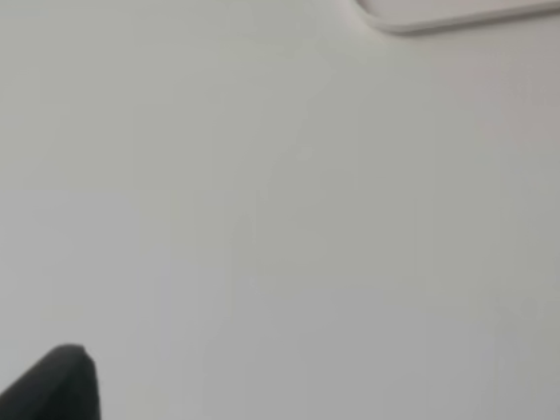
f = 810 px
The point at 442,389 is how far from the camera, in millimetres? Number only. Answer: 400
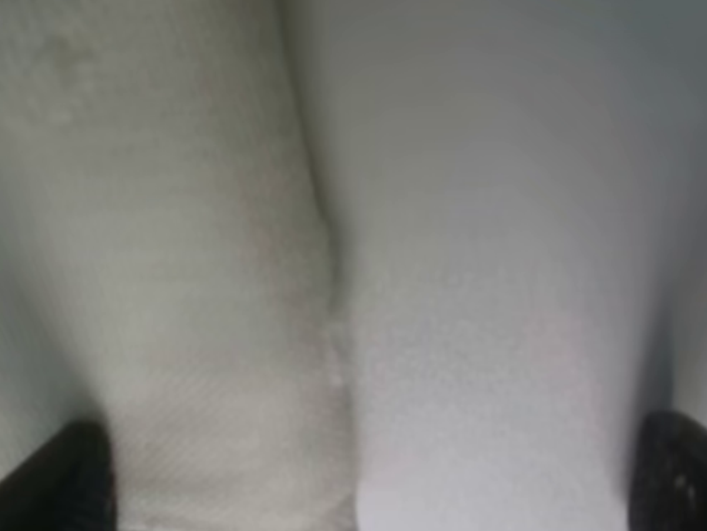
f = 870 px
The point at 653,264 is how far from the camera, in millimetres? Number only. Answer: 106
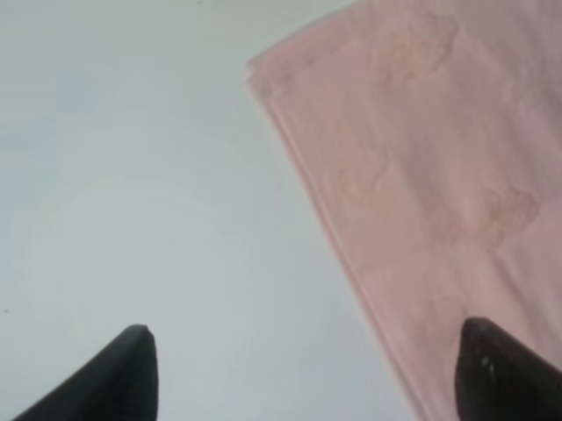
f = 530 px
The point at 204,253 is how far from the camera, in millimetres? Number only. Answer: 303
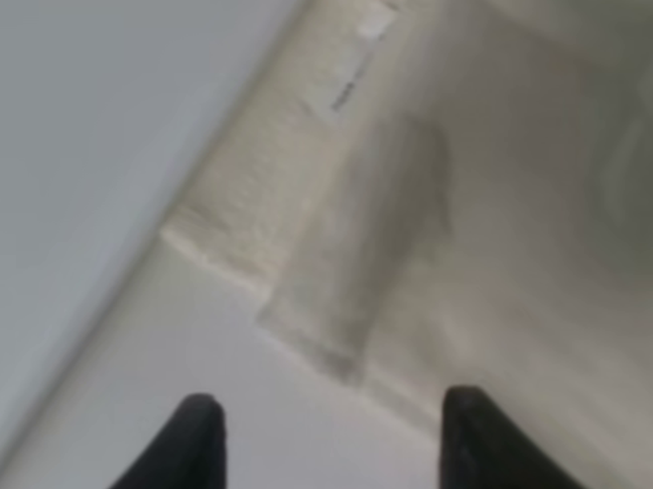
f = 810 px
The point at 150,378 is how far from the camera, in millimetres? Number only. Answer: 183
